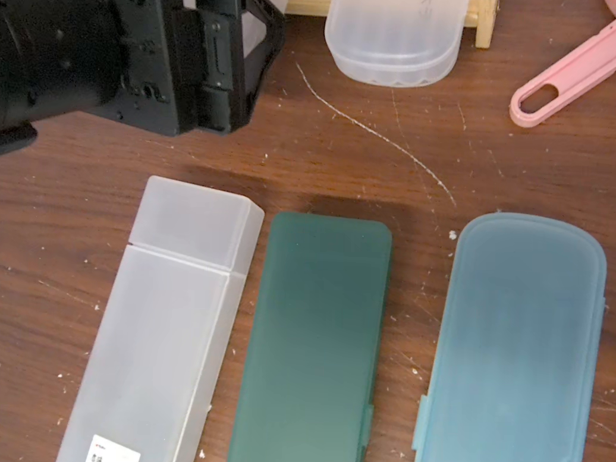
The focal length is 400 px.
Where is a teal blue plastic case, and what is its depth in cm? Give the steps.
Location: (503, 408)
Endpoints: (419, 413), (584, 439)
Size in the image = √((584 − 419)² + (439 − 413)²) = 167 px
Real size ≈ 7.8 cm
Depth = focal length × real size ÷ size in the image = 400 × 7.8 ÷ 167 = 18.7 cm
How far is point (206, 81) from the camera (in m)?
0.185
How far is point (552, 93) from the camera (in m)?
0.242
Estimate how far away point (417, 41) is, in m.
0.216
